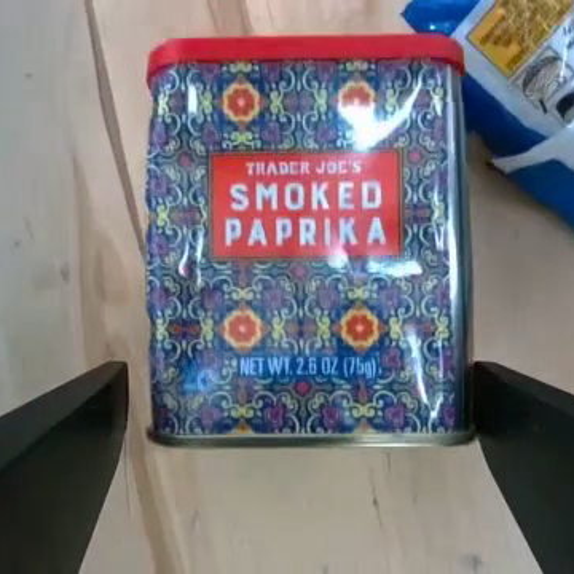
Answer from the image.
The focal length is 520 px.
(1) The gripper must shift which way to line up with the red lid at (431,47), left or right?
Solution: right
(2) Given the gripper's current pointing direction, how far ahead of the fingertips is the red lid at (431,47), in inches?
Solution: 0.5
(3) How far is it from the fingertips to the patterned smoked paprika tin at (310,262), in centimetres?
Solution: 2.8
